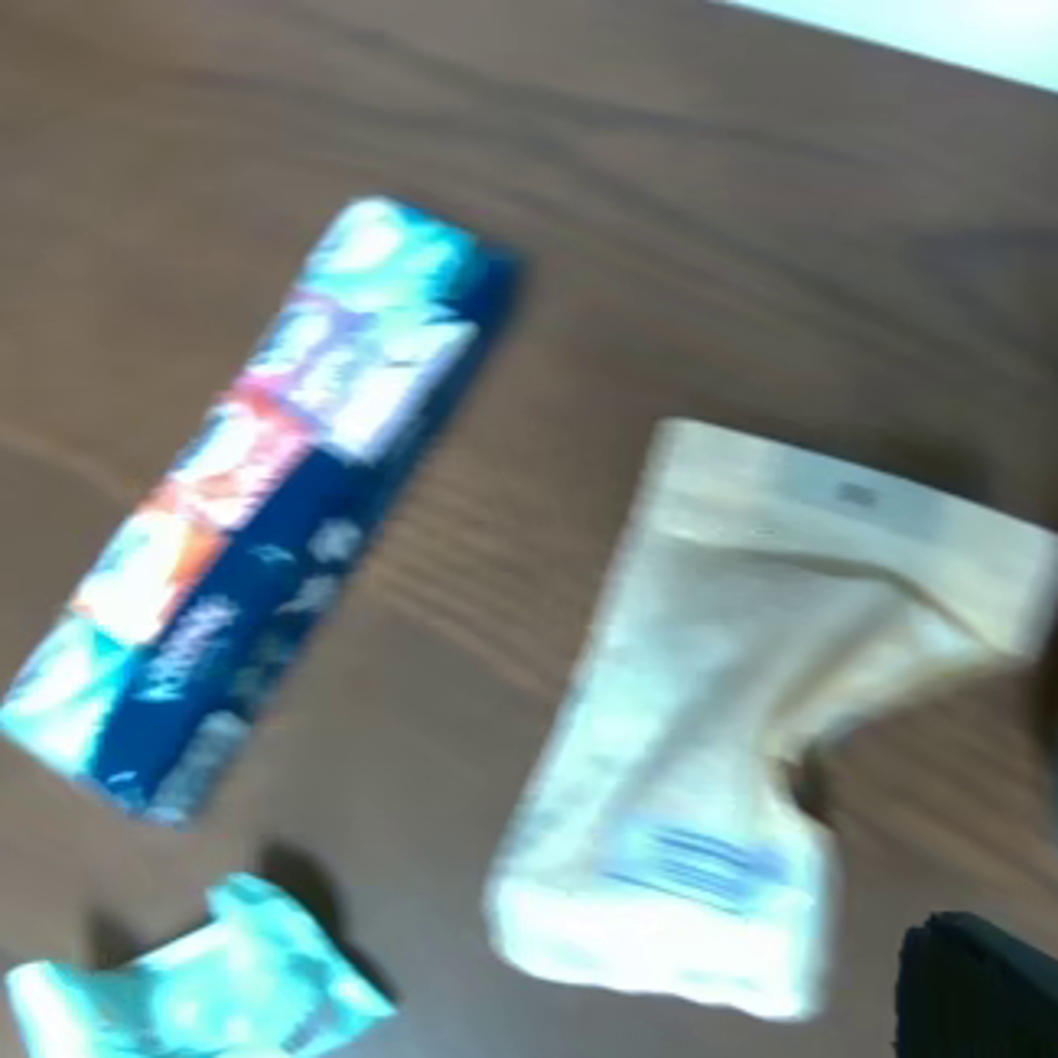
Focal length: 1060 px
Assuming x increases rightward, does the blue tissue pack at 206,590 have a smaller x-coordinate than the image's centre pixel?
Yes.
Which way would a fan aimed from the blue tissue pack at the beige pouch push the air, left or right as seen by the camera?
Right.
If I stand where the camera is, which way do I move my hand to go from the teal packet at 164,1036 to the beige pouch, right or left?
Right.
